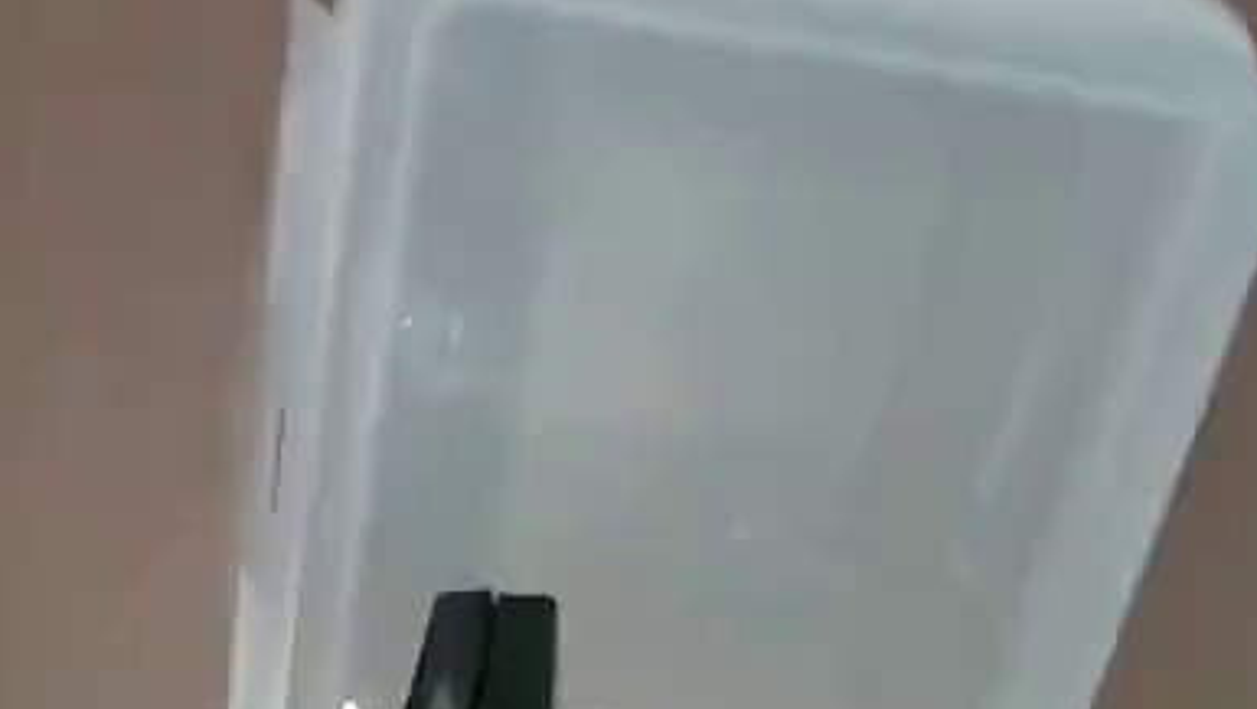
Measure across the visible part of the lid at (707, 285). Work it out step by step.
Actual size ≈ 16.2 cm
Edges: (273, 242), (1225, 338)
Size in the image = √((1225 − 273)² + (338 − 242)²) = 957 px
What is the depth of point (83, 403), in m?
0.347
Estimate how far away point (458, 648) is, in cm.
13.4
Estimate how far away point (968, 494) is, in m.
0.304
